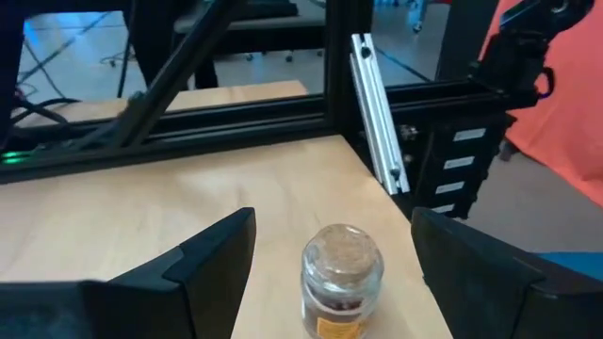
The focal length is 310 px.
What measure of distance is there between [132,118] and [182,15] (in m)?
0.337

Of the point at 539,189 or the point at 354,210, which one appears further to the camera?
the point at 539,189

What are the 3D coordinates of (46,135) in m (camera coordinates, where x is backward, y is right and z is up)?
(-0.296, -0.253, 0.037)

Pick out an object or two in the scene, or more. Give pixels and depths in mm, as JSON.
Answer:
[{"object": "cork-topped jar", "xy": [341, 282], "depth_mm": 132}]

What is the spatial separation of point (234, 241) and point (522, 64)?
0.431 metres

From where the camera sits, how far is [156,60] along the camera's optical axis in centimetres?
50.9

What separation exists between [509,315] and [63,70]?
371.8cm

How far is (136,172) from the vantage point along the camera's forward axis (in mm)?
286

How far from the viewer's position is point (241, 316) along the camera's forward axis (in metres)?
0.175

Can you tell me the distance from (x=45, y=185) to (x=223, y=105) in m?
0.186

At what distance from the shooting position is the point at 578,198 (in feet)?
4.663

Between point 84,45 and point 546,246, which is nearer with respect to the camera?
point 546,246

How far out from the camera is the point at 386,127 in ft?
0.900

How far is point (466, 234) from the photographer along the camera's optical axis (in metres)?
0.081

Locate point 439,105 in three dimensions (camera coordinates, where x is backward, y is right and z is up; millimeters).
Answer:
(-364, 162, 80)

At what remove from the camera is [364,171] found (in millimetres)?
288

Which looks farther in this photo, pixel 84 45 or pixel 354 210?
pixel 84 45

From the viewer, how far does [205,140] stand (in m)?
0.304
